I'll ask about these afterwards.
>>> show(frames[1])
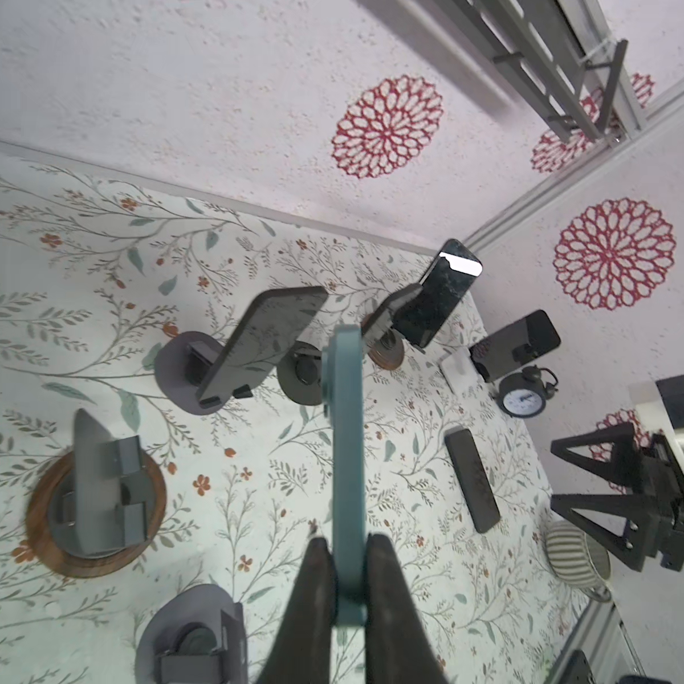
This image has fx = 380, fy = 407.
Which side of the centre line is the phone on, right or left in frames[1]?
right
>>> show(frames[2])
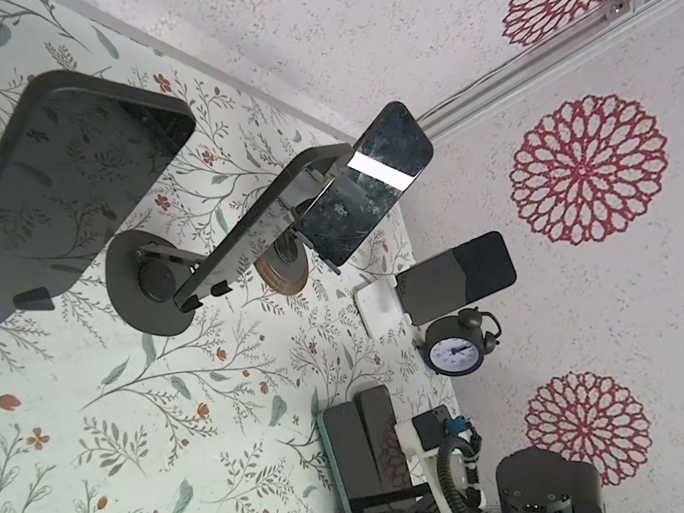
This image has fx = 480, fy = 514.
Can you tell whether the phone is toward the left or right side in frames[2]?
right
